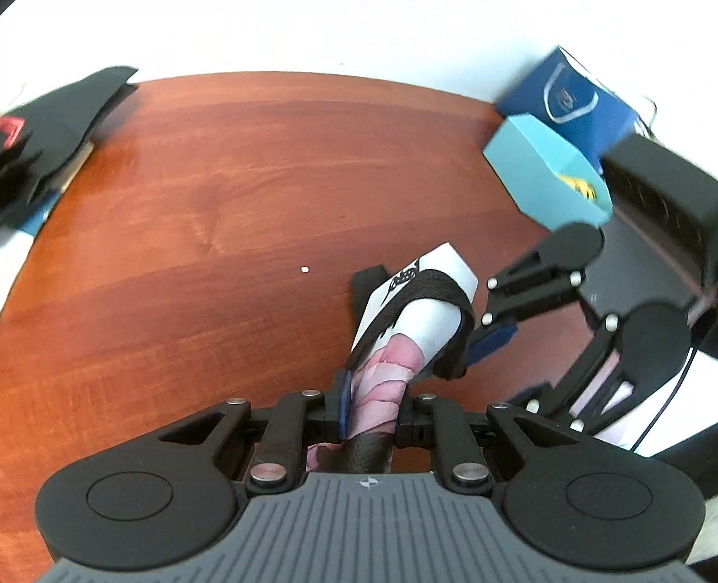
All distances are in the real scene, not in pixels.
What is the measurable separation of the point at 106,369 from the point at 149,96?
358mm

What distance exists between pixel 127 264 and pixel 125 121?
21.6cm

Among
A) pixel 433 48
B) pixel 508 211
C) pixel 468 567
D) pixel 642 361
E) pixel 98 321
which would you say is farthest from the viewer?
pixel 433 48

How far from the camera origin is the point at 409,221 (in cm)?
35.2

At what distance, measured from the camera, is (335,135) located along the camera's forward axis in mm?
394

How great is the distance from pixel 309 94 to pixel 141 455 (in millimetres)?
496

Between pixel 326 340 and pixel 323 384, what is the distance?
35mm

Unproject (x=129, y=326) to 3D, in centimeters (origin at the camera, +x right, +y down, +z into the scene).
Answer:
(-16.2, 2.3, 20.2)

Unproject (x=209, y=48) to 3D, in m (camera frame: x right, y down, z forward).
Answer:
(-0.214, -0.344, 0.362)

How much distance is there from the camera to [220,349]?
0.721 ft

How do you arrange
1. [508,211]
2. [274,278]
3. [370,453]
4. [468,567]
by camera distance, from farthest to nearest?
[508,211]
[274,278]
[370,453]
[468,567]

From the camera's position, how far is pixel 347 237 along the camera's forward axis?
1.021ft

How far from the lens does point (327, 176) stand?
0.35 metres

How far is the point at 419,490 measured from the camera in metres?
0.05

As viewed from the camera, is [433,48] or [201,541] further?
[433,48]

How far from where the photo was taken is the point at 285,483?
0.06 m

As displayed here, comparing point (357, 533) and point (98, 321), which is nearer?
point (357, 533)

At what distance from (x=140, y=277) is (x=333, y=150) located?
255 millimetres

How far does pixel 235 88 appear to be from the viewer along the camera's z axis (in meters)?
0.39

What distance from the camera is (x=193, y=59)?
363mm

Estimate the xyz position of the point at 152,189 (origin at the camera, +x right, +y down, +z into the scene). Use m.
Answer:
(-0.191, -0.095, 0.265)

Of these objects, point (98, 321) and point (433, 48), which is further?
point (433, 48)

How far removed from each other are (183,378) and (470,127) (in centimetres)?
59.9
